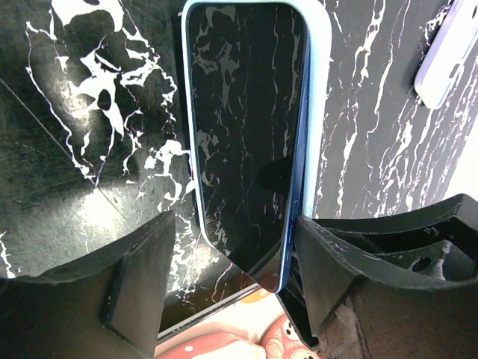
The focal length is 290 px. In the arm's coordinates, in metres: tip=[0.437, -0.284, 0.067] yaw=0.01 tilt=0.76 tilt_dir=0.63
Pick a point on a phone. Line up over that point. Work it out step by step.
Phone: pixel (249, 54)
Where the gripper would land: (186, 183)
Error right in the image ~ 0.007 m
Error up in the image ~ 0.078 m
Image right, in the arm's axes = (cos(yaw), sin(yaw)) = (cos(0.01), sin(0.01)) = (1.000, 0.010)
Image up, in the arm's axes = (-sin(yaw), cos(yaw)) = (-0.010, 1.000)
Move = error right * image right + error up * image up = 0.007 * (1.000, 0.010) + 0.078 * (-0.010, 1.000) = (0.006, 0.078) m
Goal = tip + move = (0.437, -0.284) + (0.006, 0.078) = (0.443, -0.206) m
Length of the move = sqrt(0.006**2 + 0.078**2) = 0.078 m
Already lined up (within 0.02 m)? 0.078 >= 0.02, so no
